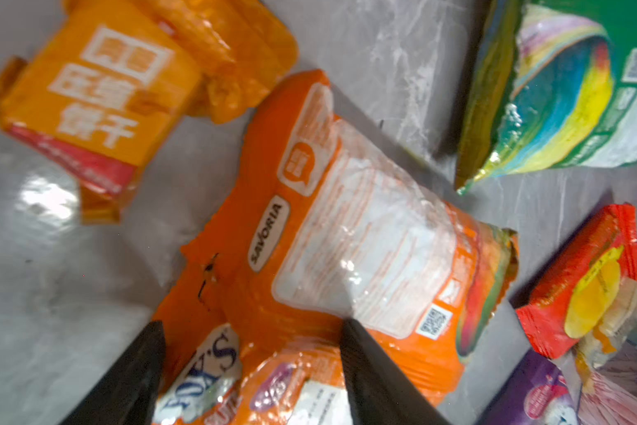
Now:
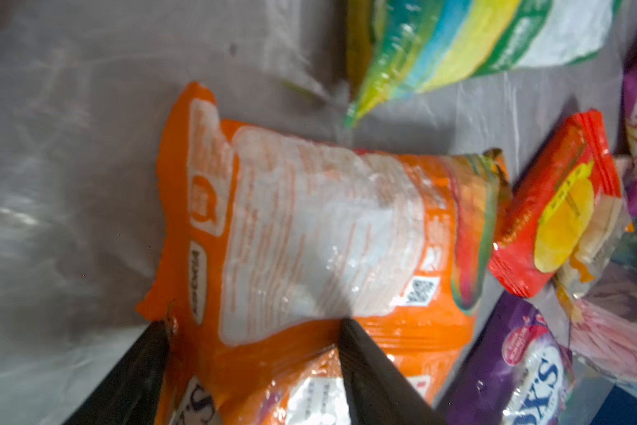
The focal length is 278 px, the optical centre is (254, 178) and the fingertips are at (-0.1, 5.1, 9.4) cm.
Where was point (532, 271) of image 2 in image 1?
[561, 334]
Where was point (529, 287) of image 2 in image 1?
[553, 349]
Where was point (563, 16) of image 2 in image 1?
[623, 136]
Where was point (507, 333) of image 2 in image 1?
[530, 388]
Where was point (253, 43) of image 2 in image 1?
[394, 120]
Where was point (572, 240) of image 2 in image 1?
[598, 313]
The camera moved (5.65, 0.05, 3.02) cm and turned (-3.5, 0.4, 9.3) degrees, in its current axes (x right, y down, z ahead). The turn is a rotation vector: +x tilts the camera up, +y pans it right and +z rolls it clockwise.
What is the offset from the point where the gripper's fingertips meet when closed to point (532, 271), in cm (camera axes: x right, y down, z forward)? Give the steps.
In image 1: (561, 334)
Lens distortion: small
With the camera's turn undone = (561, 334) rotated by (3.5, -0.4, -9.3) degrees = (568, 262)
Shift in x = 568 - 532 = 36 px
Pixels from centre = 568 - 254 = 314 px
Depth = (focal length · move right - pixels from centre · move ahead) / shift = (278 · 5.65 - 314 · 3.02) / 36 = (1570.7 - 948.28) / 36 = 622.42 / 36 = 17.3 cm
Right of the camera ≈ 17.4 cm
Down from the camera ≈ 5.4 cm
Offset = (right, down, depth) - fingertips = (17.4, 5.4, 17.3) - (-0.1, 5.1, 9.4) = (17.5, 0.3, 7.9) cm
If I closed now, would that point be between the fingertips? no
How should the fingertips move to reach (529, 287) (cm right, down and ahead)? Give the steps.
In image 1: (553, 349)
Lens distortion: small
With the camera's turn undone = (553, 349) rotated by (3.5, -0.4, -9.3) degrees = (562, 278)
Shift in x = 562 - 529 = 33 px
Pixels from centre = 562 - 254 = 308 px
Depth = (focal length · move right - pixels from centre · move ahead) / shift = (278 · 5.65 - 308 · 3.02) / 33 = (1570.7 - 930.16) / 33 = 640.54 / 33 = 19.4 cm
Right of the camera ≈ 19.3 cm
Down from the camera ≈ 7.1 cm
Offset = (right, down, depth) - fingertips = (19.3, 7.1, 19.4) - (-0.1, 5.1, 9.4) = (19.4, 2.0, 10.0) cm
If I closed now, would that point be between the fingertips? no
